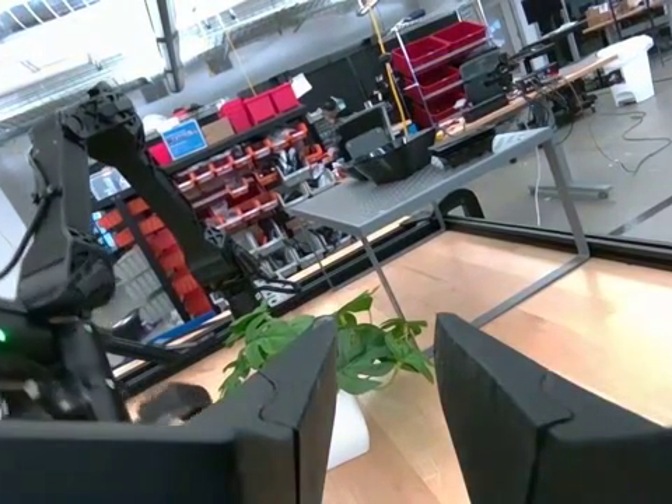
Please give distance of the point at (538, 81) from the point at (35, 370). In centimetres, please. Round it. about 296 cm
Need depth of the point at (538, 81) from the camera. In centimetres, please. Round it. about 268 cm
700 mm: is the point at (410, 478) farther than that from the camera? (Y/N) N
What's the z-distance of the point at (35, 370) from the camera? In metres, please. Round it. about 0.34 m
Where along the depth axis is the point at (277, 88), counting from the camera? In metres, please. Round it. about 2.26 m
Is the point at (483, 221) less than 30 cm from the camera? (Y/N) N
